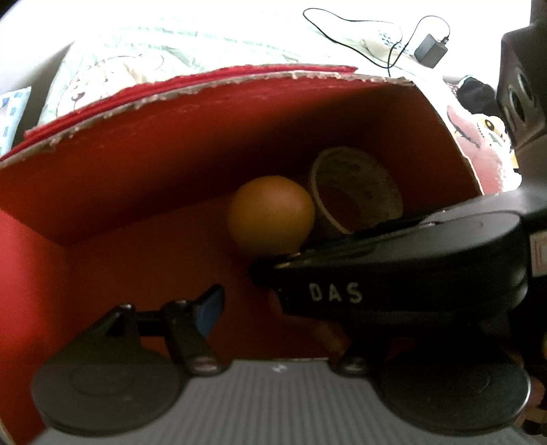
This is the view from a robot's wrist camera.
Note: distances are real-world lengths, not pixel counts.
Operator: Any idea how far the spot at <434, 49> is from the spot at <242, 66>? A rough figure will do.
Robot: About 44cm.
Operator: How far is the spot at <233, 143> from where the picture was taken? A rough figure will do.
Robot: About 15cm.
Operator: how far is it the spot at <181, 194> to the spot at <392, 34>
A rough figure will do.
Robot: About 53cm.
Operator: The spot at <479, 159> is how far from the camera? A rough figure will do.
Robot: About 16cm.
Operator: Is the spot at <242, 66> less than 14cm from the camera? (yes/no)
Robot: Yes.
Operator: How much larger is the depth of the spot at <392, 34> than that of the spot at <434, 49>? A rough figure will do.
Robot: About 6cm.
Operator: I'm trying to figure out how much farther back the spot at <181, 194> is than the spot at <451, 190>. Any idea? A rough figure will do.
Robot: About 3cm.
